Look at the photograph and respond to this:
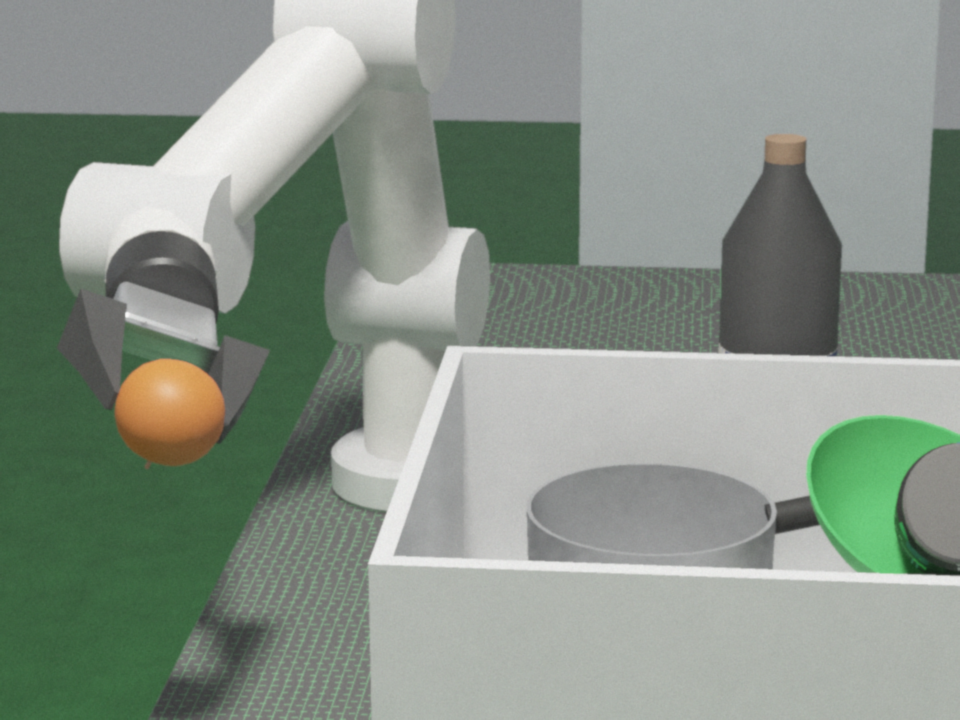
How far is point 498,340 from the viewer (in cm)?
228.6

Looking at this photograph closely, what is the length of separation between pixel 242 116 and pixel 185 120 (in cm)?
455.7

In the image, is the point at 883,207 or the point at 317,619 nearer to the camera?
the point at 317,619

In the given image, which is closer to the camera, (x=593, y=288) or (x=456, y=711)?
(x=456, y=711)

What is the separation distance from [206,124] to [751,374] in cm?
42.4

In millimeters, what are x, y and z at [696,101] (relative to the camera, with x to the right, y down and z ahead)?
(327, -390, 3577)

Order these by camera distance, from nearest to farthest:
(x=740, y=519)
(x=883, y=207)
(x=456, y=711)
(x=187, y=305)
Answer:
1. (x=456, y=711)
2. (x=187, y=305)
3. (x=740, y=519)
4. (x=883, y=207)

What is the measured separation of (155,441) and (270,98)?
35.1 centimetres

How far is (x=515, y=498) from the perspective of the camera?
1737 mm

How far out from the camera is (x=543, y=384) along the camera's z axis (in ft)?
5.60

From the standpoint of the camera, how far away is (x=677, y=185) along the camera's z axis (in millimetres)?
3621

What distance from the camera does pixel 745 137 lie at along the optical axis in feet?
11.77

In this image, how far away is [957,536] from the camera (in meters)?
1.47

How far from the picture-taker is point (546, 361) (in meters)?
1.70

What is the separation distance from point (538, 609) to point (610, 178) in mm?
2333

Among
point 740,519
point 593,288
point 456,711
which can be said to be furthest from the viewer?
point 593,288

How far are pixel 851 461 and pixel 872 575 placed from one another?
27.8 cm

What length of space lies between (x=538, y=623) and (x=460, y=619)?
0.04 meters

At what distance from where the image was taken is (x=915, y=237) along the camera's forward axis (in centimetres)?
361.0

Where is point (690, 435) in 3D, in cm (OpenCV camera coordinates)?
(15.2, 5.4, 170.8)

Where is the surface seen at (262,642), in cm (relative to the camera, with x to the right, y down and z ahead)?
(-15.1, 19.6, 164.0)

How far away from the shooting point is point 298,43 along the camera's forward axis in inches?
65.83

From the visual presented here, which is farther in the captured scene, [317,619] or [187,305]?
[317,619]
